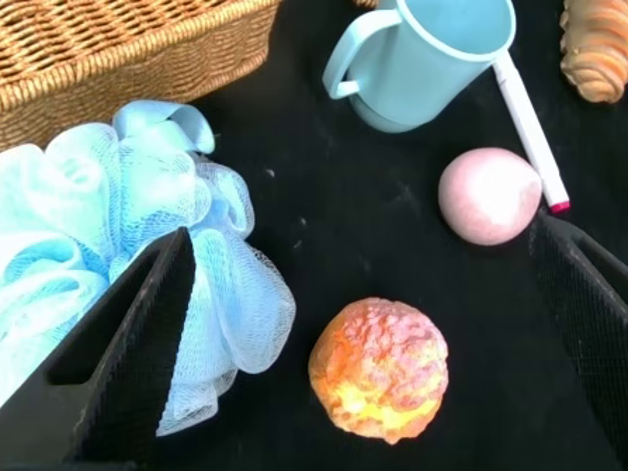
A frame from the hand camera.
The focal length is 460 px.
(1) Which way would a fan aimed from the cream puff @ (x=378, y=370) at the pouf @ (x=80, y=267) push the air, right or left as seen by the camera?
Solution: left
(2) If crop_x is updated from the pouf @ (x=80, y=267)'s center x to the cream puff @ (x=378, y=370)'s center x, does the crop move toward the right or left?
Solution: right
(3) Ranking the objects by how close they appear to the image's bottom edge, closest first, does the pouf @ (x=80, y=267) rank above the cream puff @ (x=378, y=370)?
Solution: no
